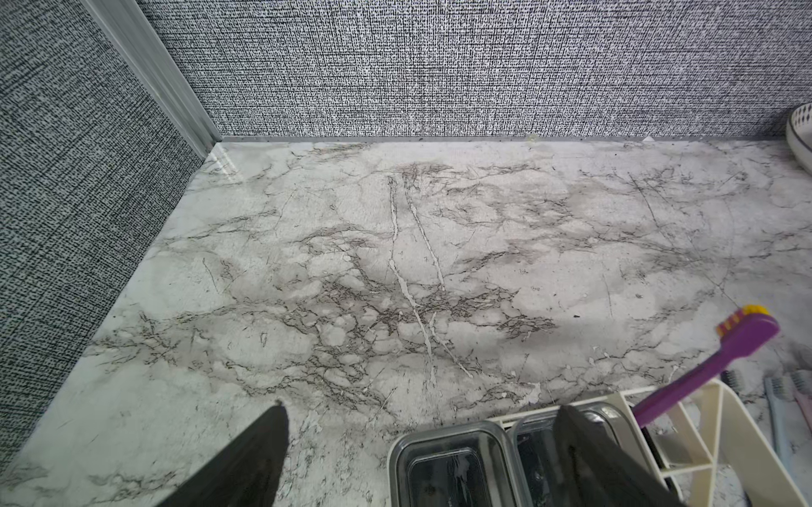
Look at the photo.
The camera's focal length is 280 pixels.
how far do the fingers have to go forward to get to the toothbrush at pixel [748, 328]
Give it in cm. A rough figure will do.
5 centimeters
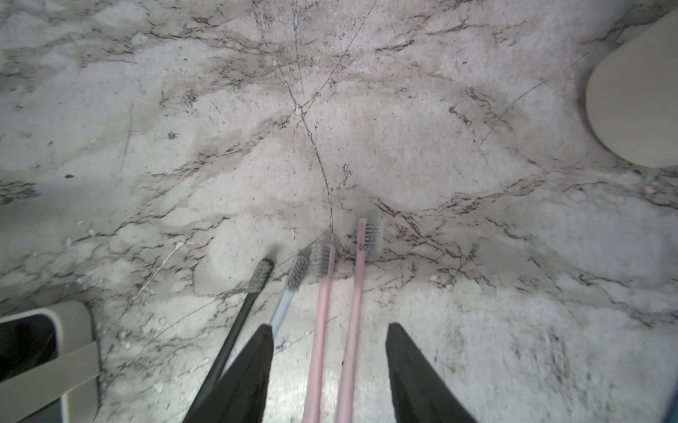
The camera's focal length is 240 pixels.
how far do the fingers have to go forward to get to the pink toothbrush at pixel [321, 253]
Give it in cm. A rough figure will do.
8 centimeters
